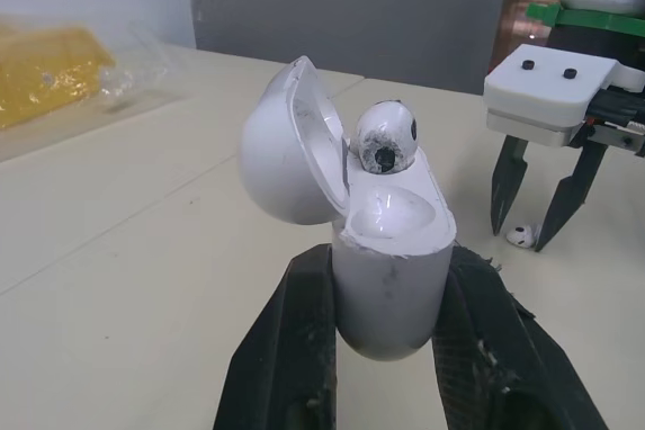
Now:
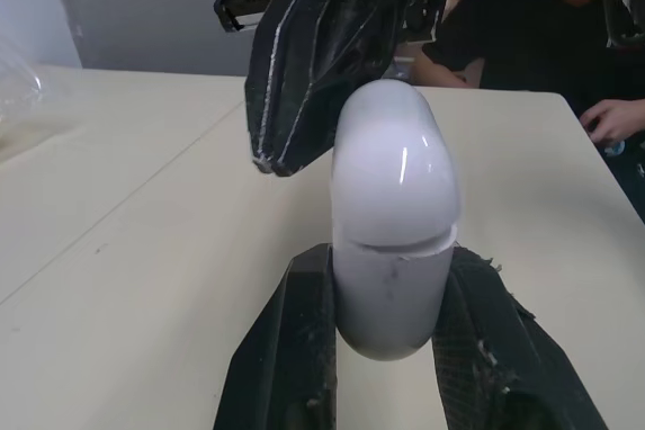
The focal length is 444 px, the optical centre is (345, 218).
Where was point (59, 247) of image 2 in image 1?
[163, 199]
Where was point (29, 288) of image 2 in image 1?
[135, 229]
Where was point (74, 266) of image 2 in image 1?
[174, 217]
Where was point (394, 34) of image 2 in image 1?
moved
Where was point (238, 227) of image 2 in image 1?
hidden
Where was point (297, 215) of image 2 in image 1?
hidden
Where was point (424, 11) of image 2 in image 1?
moved
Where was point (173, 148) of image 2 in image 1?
hidden
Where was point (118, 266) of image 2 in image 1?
[211, 223]
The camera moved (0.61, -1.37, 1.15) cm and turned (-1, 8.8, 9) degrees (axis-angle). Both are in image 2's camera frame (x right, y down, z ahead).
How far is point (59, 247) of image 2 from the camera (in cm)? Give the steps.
Match in image 1: (163, 199)
Lens distortion: small
Corrected for the turn = (163, 199) rotated by (1, -8.8, -9) degrees = (76, 226)
Disparity in y = 226 − 247 = -21 px
Pixels from centre = 226 − 218 = 8 px
Depth = (focal length × move down − pixels from centre × move ahead) ÷ disparity = (444 × (-1.37) − 8 × 1.15) ÷ (-21) = (-608.28 − 9.2) ÷ (-21) = -617.48 ÷ (-21) = 29.4 cm
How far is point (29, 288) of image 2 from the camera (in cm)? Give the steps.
Match in image 1: (135, 229)
Lens distortion: small
Corrected for the turn = (135, 229) rotated by (1, -8.8, -9) degrees = (49, 263)
Disparity in y = 263 − 288 = -25 px
Pixels from centre = 263 − 218 = 45 px
Depth = (focal length × move down − pixels from centre × move ahead) ÷ disparity = (444 × (-1.37) − 45 × 1.15) ÷ (-25) = (-608.28 − 51.75) ÷ (-25) = -660.03 ÷ (-25) = 26.4 cm
